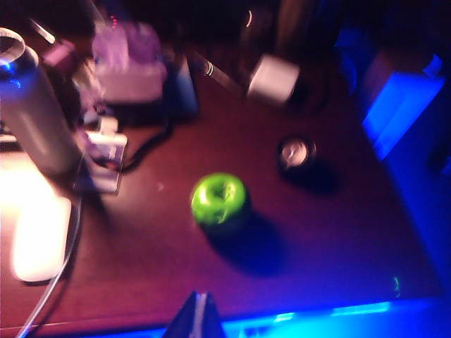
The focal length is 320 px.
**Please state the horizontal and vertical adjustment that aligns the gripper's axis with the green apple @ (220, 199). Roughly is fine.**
Go 1cm left and 15cm down.

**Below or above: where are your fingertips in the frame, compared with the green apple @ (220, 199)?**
The fingertips appear below the green apple @ (220, 199) in the frame.

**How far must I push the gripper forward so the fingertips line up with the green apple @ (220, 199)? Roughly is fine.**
27cm in the pointing direction.

